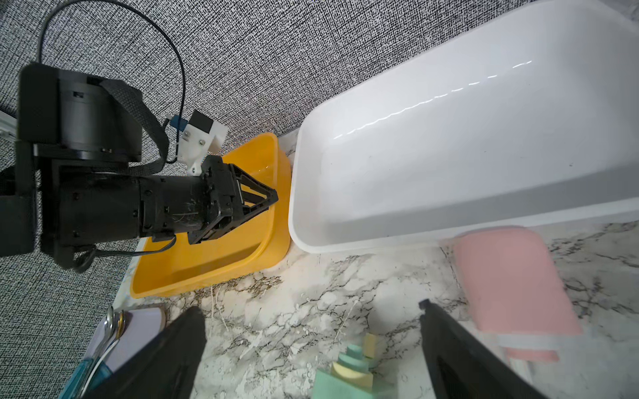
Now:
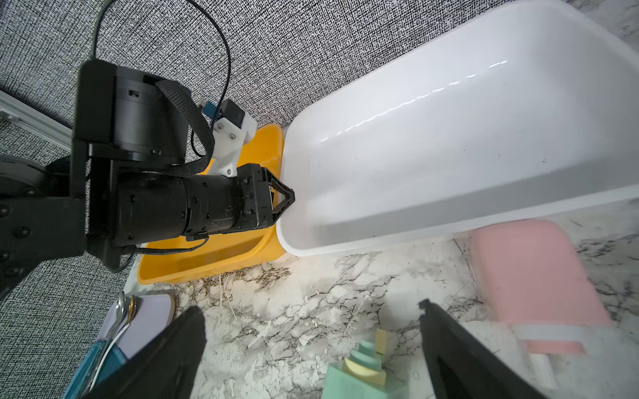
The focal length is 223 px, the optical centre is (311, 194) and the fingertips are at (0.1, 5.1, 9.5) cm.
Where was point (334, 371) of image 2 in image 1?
[322, 375]
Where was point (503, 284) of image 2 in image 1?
[483, 292]
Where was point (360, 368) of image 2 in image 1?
[347, 371]
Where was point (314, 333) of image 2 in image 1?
[305, 341]
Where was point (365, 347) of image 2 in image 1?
[353, 350]
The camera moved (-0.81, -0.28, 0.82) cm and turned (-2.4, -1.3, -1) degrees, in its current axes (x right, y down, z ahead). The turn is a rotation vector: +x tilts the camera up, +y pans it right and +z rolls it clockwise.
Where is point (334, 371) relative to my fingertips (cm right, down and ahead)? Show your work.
In image 1: (322, 375)
Lens distortion: small
Without the rotation = (322, 375) rotated by (2.4, 1.3, 1) degrees = (324, 360)
Shift in y = 360 - 371 = -11 px
Pixels from centre = 360 - 194 = 166 px
Depth = (focal length · move down - pixels from centre · move ahead) / shift = (223 · (-0.28) - 166 · 0.82) / (-11) = (-62.44 - 136.12) / (-11) = -198.56 / (-11) = 18.1 cm
Right of the camera ≈ 1.9 cm
Down from the camera ≈ 13.5 cm
Offset = (right, down, depth) - fingertips = (1.9, 13.5, 18.1) - (0.1, 5.1, 9.5) = (1.8, 8.4, 8.6) cm
Is that point where the fingertips would close? no
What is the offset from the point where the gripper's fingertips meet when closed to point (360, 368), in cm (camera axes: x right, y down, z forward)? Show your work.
In image 1: (347, 371)
Lens distortion: small
Without the rotation = (347, 371) rotated by (2.4, 1.3, 1) degrees = (348, 357)
Shift in x = 348 - 360 = -12 px
Pixels from centre = 348 - 311 = 37 px
Depth = (focal length · move right - pixels from centre · move ahead) / shift = (223 · (-0.81) - 37 · 0.82) / (-12) = (-180.63 - 30.34) / (-12) = -210.97 / (-12) = 17.6 cm
Right of the camera ≈ 3.9 cm
Down from the camera ≈ 12.9 cm
Offset = (right, down, depth) - fingertips = (3.9, 12.9, 17.6) - (0.1, 5.1, 9.5) = (3.8, 7.8, 8.1) cm
Is that point where the fingertips would close? no
